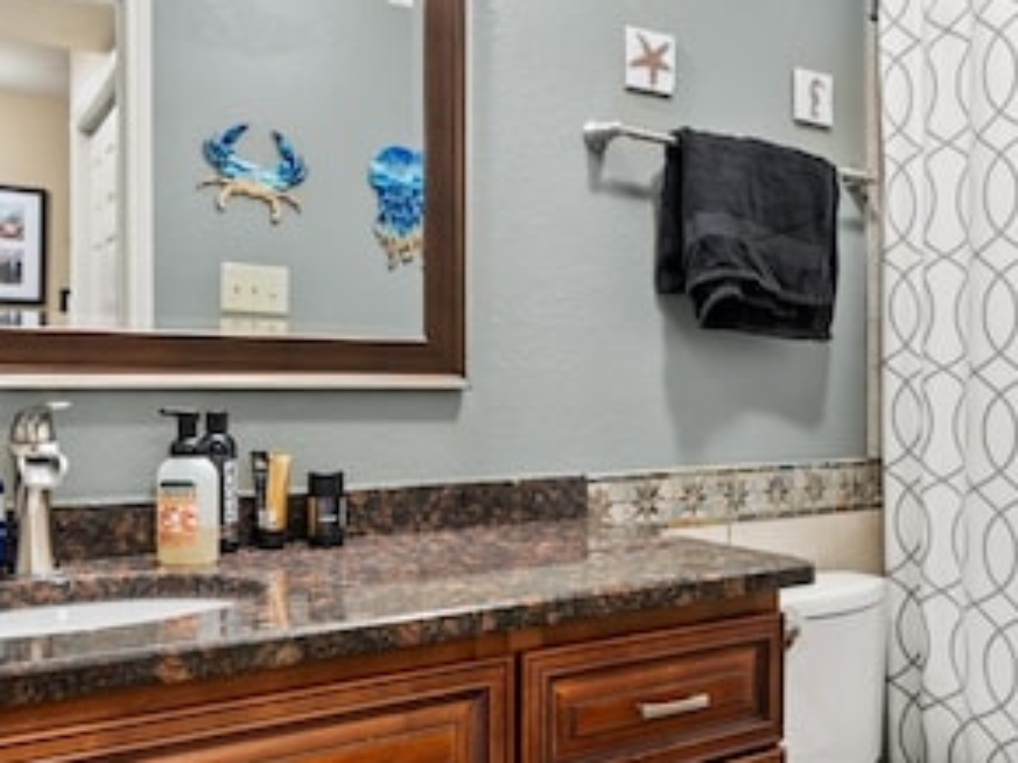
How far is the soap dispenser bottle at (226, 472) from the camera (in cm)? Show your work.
Endpoints: (216, 409), (237, 549)
Physical size ≈ 19.3 cm
Apparent size = √((237 − 216)² + (549 − 409)²) = 142 px
Focal length ≈ 1080 px
Depth = focal length × physical size ÷ apparent size = 1080 × 19.3 ÷ 142 = 146.8 cm
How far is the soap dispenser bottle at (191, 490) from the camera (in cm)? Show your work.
Endpoints: (187, 409), (187, 570)
Physical size ≈ 20.7 cm
Apparent size = 570 − 409 = 161 px
Depth = focal length × physical size ÷ apparent size = 1080 × 20.7 ÷ 161 = 138.9 cm
